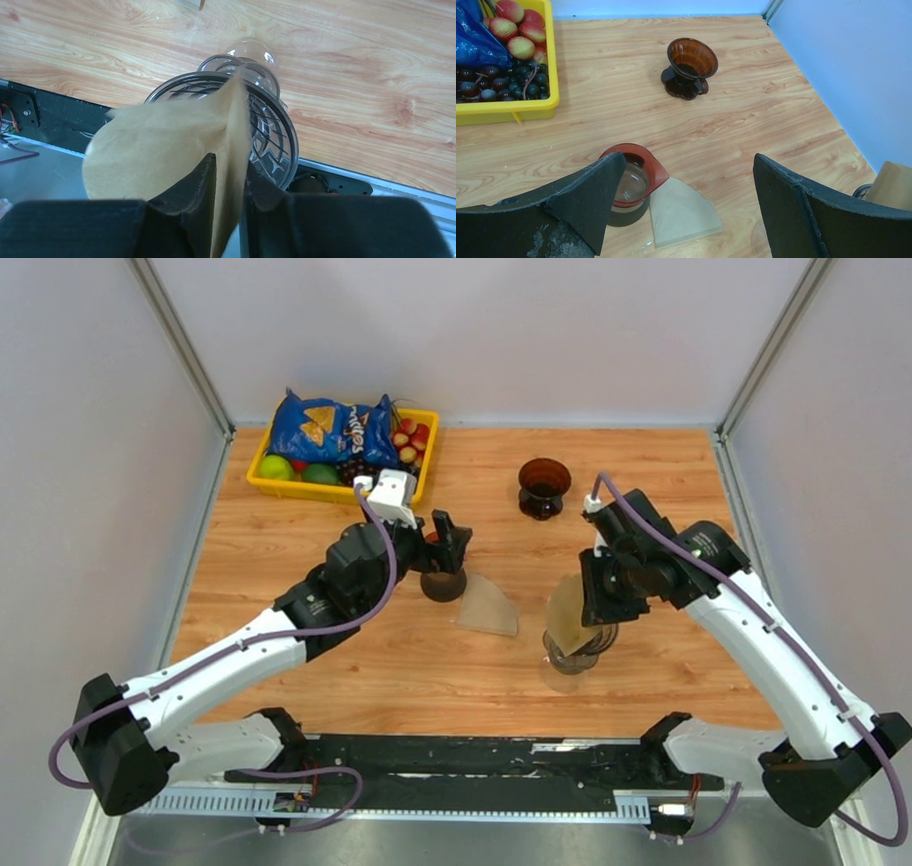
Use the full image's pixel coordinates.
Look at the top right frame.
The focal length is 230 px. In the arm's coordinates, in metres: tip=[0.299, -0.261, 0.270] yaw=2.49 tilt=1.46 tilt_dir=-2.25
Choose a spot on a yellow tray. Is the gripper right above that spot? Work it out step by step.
Yellow tray: pixel (504, 109)
Going straight down, the gripper lands at: (638, 227)
Error right in the image ≈ -0.211 m
Error up in the image ≈ 0.132 m
Image right, in the arm's axes = (cos(yaw), sin(yaw)) = (cos(2.49), sin(2.49)) = (-0.795, 0.606)
Image up, in the arm's axes = (-sin(yaw), cos(yaw)) = (-0.606, -0.795)
Move = error right * image right + error up * image up = -0.211 * (-0.795, 0.606) + 0.132 * (-0.606, -0.795) = (0.088, -0.233) m
Goal = tip + move = (0.299, -0.261) + (0.088, -0.233) = (0.387, -0.494) m
Length of the move = sqrt(0.088^2 + (-0.233)^2) = 0.249 m
Lined up (within 0.02 m)? 0.249 >= 0.02, so no
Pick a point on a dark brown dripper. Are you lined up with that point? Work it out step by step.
Dark brown dripper: pixel (690, 64)
Going straight down, the gripper lands at: (638, 227)
Error right in the image ≈ 0.068 m
Error up in the image ≈ 0.333 m
Image right, in the arm's axes = (cos(yaw), sin(yaw)) = (cos(2.49), sin(2.49)) = (-0.795, 0.606)
Image up, in the arm's axes = (-sin(yaw), cos(yaw)) = (-0.606, -0.795)
Move = error right * image right + error up * image up = 0.068 * (-0.795, 0.606) + 0.333 * (-0.606, -0.795) = (-0.256, -0.224) m
Goal = tip + move = (0.299, -0.261) + (-0.256, -0.224) = (0.043, -0.485) m
Length of the move = sqrt((-0.256)^2 + (-0.224)^2) = 0.340 m
Lined up (within 0.02 m)? 0.340 >= 0.02, so no
